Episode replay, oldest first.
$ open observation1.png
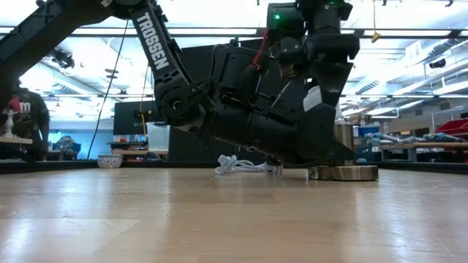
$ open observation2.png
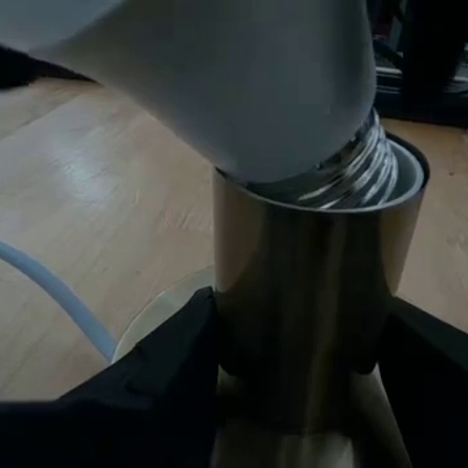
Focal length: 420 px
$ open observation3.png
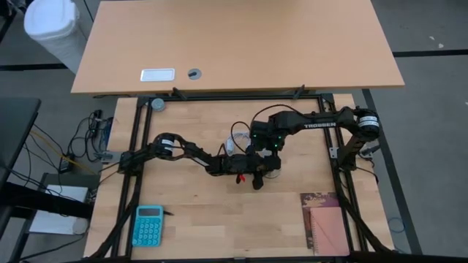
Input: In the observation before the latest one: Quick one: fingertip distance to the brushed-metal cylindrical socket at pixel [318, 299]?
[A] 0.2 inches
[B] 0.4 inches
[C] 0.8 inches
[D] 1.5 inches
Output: [D] 1.5 inches
